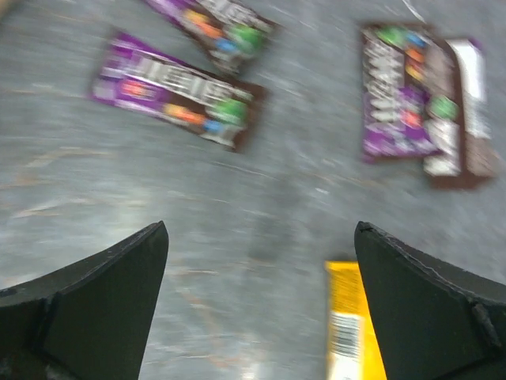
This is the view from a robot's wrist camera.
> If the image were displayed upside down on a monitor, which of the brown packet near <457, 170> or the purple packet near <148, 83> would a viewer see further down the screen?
the purple packet
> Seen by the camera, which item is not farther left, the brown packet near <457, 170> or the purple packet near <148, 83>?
the brown packet
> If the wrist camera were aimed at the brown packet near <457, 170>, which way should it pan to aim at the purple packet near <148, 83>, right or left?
left
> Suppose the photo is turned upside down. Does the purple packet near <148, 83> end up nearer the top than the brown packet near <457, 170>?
no
